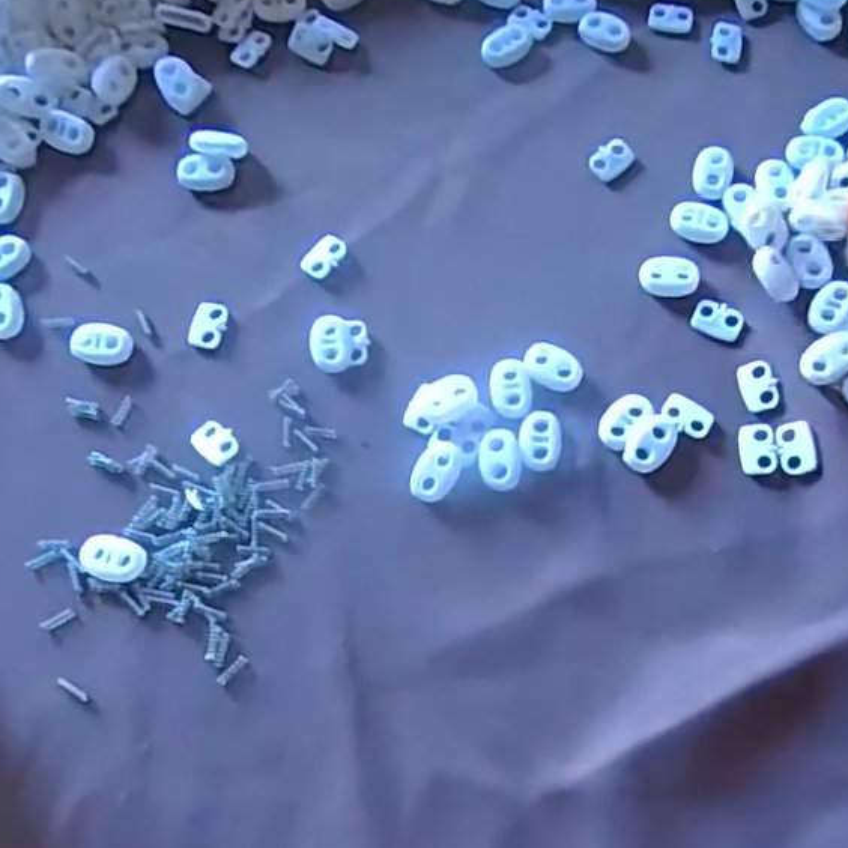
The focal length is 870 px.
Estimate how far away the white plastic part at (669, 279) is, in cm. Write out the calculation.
Opposite edges: (638, 277), (700, 277)
True size ≈ 2.4 cm
Size in the image = 700 − 638 = 62 px
Distance = focal length × true size ÷ size in the image = 870 × 2.4 ÷ 62 = 33.7 cm
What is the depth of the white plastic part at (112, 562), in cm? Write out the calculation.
Opposite edges: (77, 559), (148, 559)
True size ≈ 2.5 cm
Size in the image = 148 − 77 = 71 px
Distance = focal length × true size ÷ size in the image = 870 × 2.5 ÷ 71 = 30.6 cm
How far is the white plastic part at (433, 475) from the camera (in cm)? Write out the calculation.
Opposite edges: (453, 444), (418, 499)
True size ≈ 2.4 cm
Size in the image = √((453 − 418)² + (499 − 444)²) = 65 px
Distance = focal length × true size ÷ size in the image = 870 × 2.4 ÷ 65 = 32.1 cm
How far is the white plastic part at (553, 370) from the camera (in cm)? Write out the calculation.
Opposite edges: (525, 366), (581, 366)
True size ≈ 2.1 cm
Size in the image = 581 − 525 = 56 px
Distance = focal length × true size ÷ size in the image = 870 × 2.1 ÷ 56 = 32.6 cm
